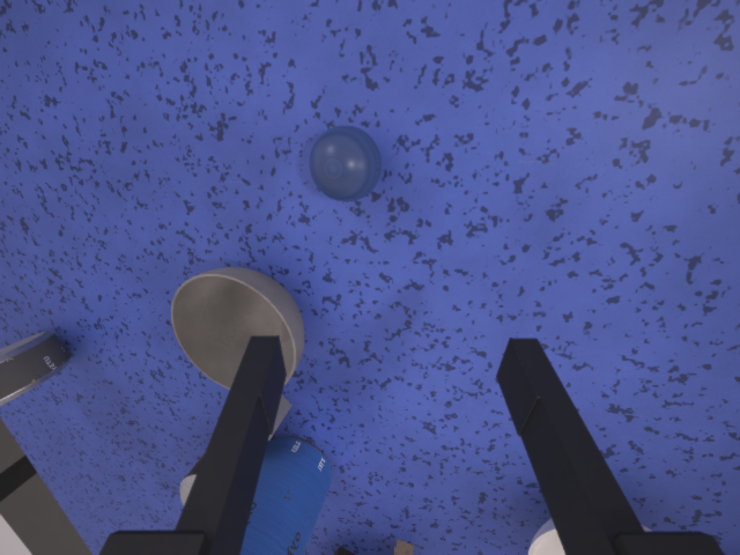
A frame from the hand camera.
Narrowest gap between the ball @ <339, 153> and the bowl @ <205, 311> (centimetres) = 6.4
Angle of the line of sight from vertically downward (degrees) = 28
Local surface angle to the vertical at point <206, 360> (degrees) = 7
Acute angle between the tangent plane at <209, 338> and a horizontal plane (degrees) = 67
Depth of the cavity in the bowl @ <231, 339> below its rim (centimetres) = 3.5
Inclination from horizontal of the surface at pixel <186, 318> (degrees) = 80
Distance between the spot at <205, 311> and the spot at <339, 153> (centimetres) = 15.5
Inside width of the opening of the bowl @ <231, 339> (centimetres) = 8.4
